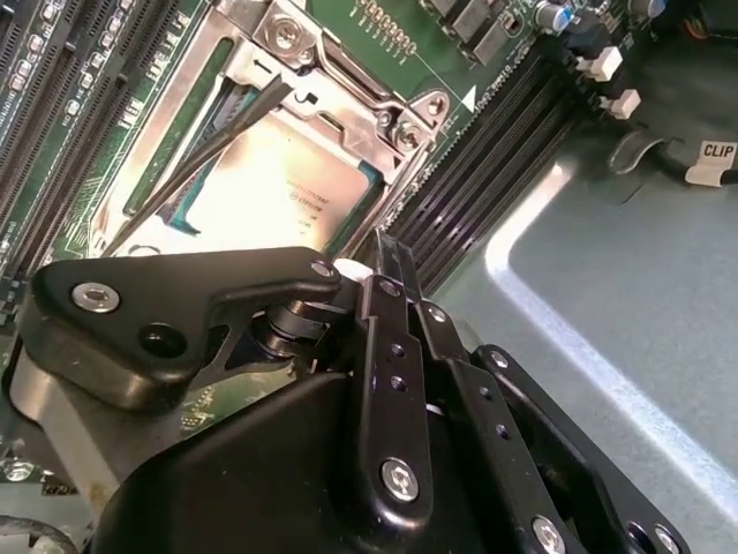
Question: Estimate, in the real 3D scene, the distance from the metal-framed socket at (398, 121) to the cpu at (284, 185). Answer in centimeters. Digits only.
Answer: 3.8

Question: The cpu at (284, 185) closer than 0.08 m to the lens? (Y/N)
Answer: N

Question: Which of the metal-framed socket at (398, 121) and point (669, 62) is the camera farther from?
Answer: point (669, 62)

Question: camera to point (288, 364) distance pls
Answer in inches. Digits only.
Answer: 4.2

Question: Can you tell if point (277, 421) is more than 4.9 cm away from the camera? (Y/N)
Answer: Y

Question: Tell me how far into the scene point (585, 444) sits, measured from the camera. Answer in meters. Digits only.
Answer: 0.095

